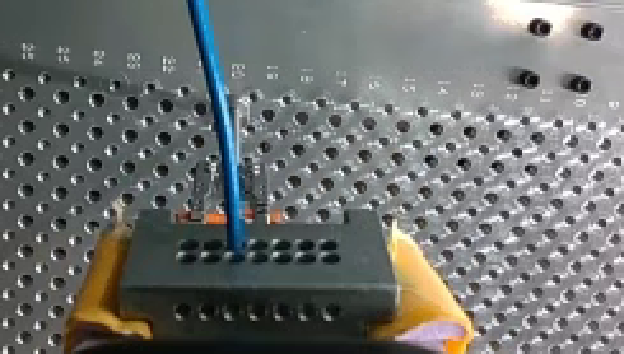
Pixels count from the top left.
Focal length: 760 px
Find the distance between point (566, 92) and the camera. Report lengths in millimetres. 459 mm
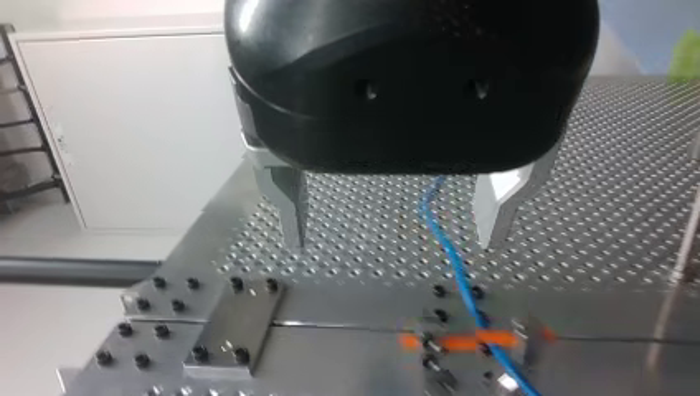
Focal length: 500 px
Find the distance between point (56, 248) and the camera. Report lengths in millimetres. 1815 mm
